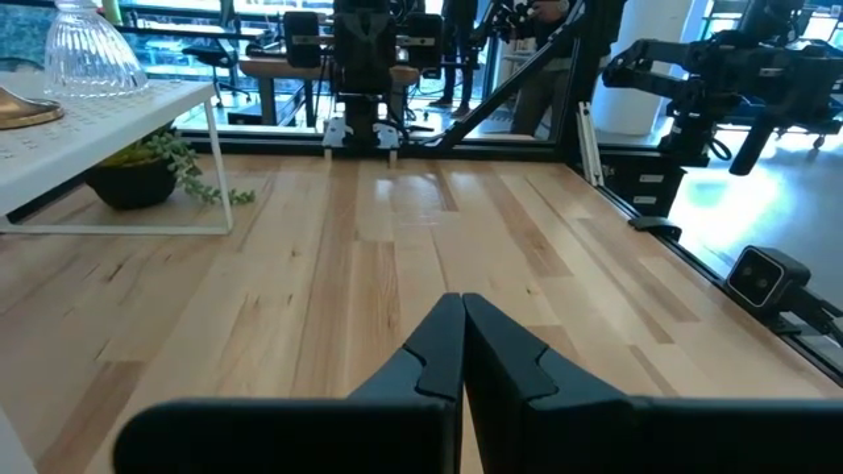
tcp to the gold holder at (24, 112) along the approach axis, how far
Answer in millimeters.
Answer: 157
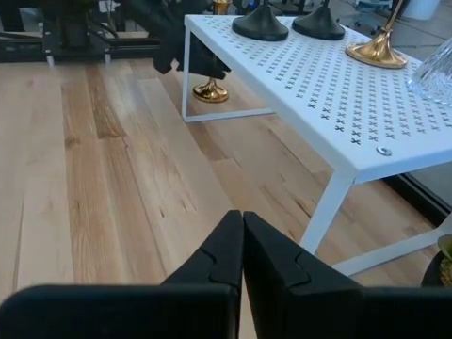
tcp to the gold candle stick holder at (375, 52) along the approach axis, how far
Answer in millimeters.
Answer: 252
